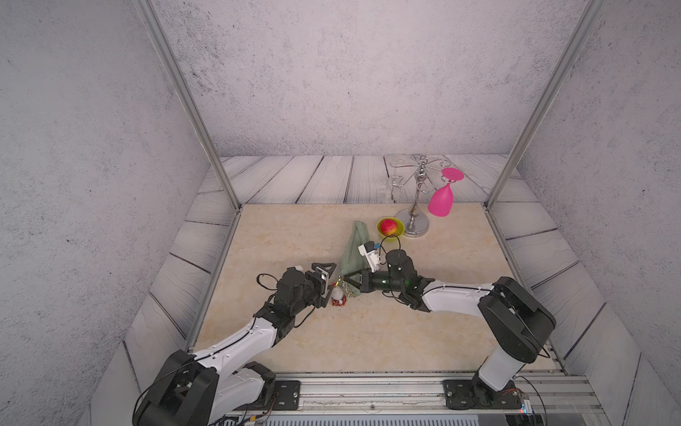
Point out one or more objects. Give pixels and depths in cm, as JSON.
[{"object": "silver glass rack stand", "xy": [414, 222], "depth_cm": 114.8}, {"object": "green bowl", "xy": [390, 229], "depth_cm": 106.8}, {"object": "pink wine glass", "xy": [440, 203], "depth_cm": 99.2}, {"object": "red apple", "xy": [389, 228], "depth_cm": 106.5}]
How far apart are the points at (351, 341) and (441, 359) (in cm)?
27.7
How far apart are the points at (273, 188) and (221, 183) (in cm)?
21.5
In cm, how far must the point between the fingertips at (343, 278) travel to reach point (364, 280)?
8.1
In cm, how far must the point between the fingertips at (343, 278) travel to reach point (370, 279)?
10.5
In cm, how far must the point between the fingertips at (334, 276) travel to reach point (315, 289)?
11.0
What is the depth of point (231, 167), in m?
1.115
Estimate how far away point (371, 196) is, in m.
1.240
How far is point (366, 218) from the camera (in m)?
1.185
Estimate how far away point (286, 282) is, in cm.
64.7
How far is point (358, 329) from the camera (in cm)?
87.2
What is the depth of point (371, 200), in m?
1.259
